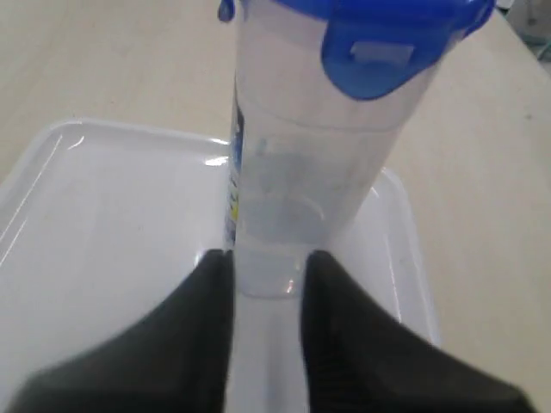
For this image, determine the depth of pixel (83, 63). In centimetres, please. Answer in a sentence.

Along the camera's viewing axis, pixel (83, 63) is 36.7 centimetres out.

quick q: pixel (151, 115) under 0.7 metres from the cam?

yep

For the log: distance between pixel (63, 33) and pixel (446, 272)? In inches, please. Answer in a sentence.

As the crow flies, pixel (63, 33) to pixel (446, 272) is 15.0 inches.

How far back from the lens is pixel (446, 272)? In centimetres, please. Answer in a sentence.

Relative to the camera, pixel (446, 272) sits at a depth of 27.3 centimetres.

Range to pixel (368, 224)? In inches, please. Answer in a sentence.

Seen from the camera, pixel (368, 224) lies at a depth of 11.4 inches.

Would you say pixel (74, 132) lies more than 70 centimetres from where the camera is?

nope

